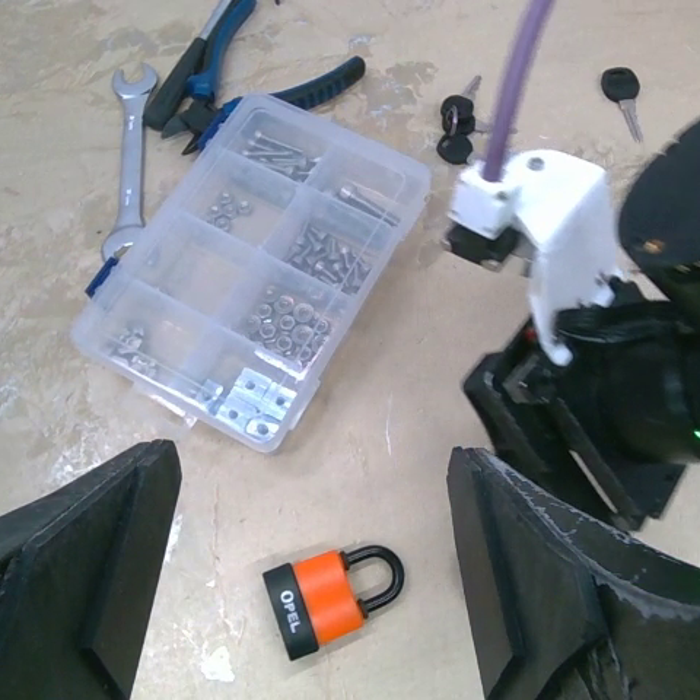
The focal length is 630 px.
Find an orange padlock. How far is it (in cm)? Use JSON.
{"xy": [320, 608], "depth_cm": 31.7}
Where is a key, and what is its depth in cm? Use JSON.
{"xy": [620, 83], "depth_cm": 45.8}
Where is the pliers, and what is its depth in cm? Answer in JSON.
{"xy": [200, 120], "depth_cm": 43.3}
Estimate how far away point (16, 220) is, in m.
0.42
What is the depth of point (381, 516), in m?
0.35
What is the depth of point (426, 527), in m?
0.35
